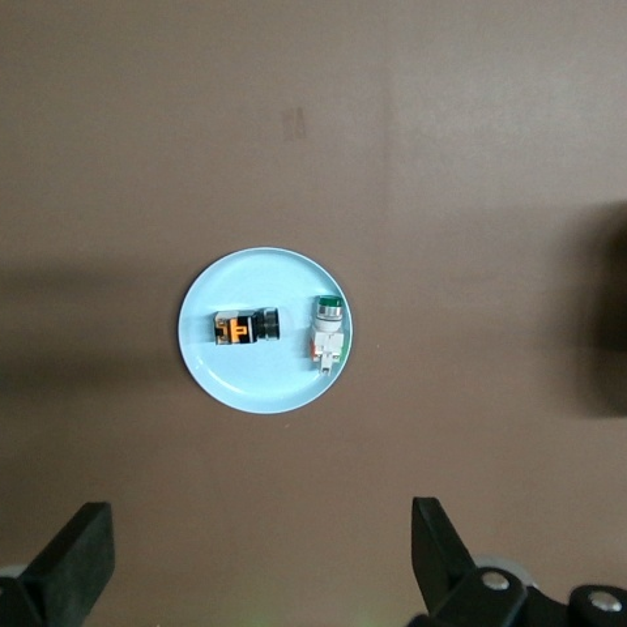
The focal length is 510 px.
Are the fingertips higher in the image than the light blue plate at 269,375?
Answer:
no
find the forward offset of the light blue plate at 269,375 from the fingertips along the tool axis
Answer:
~15.9in
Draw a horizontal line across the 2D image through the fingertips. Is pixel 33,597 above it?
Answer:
no
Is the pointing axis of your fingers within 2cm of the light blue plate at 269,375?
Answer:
no
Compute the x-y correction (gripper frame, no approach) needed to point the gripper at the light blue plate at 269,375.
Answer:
left by 0.9in / down by 1.5in
